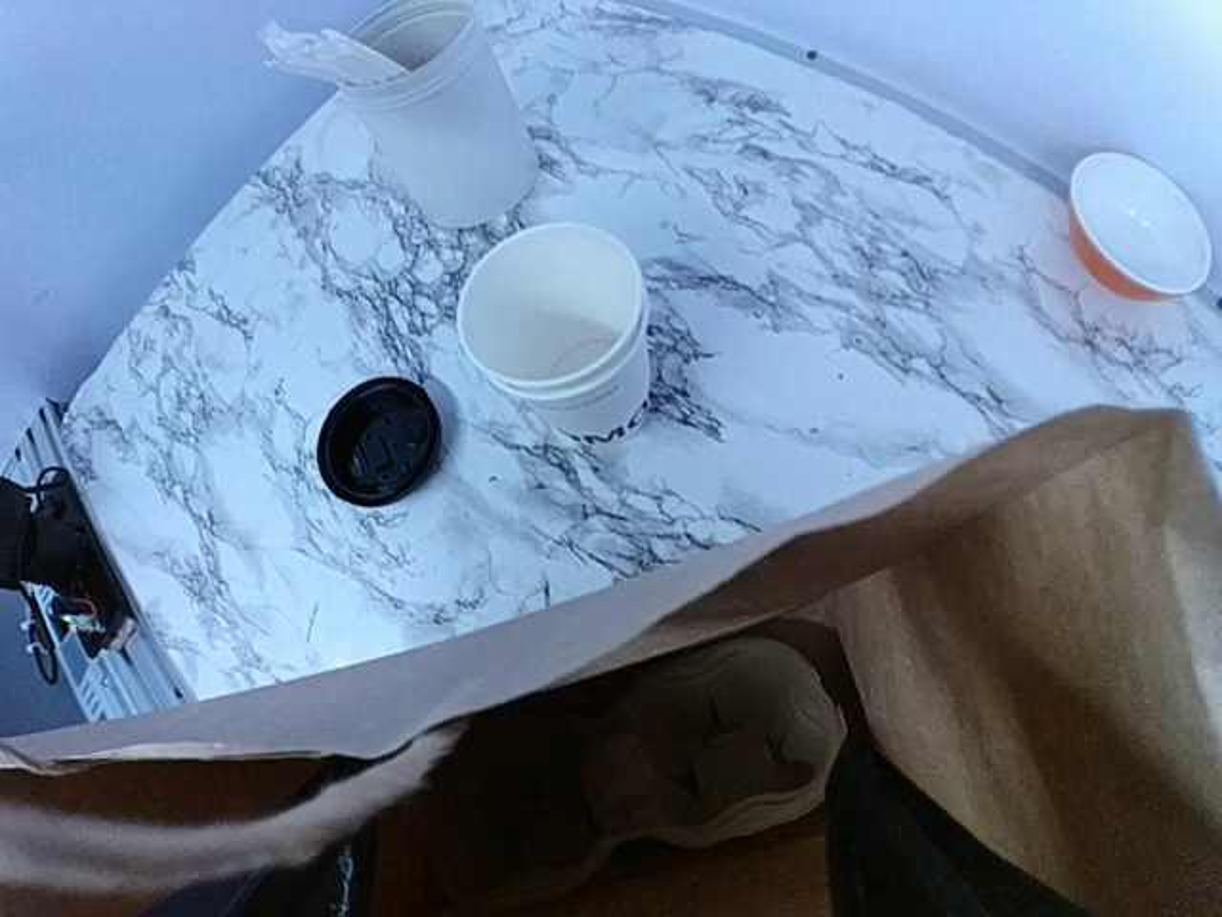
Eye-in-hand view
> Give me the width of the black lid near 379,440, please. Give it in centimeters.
Maybe 9.1 centimeters.
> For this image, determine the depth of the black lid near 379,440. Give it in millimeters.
About 432 millimeters from the camera.
